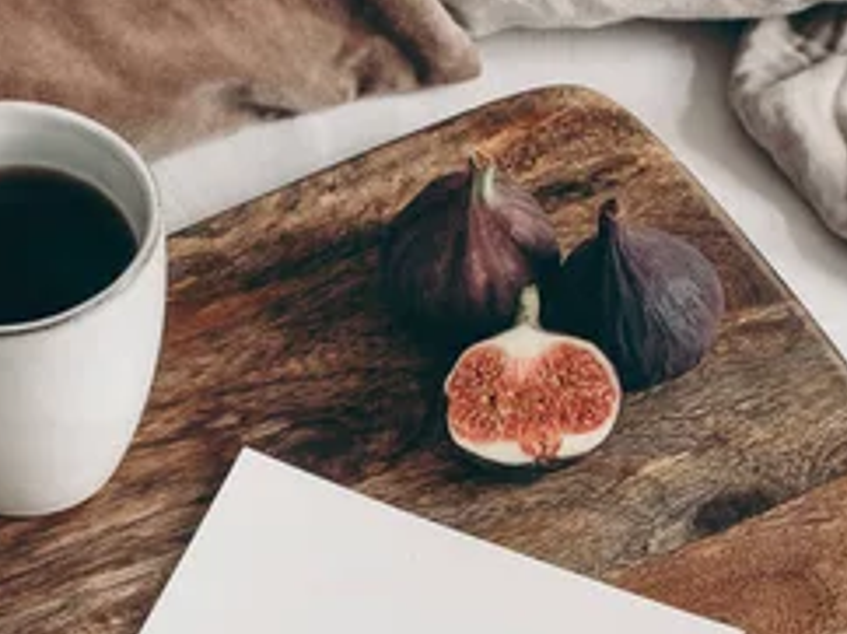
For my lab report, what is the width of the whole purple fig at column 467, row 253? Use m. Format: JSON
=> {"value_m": 0.048}
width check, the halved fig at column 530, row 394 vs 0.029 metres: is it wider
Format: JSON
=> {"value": true}
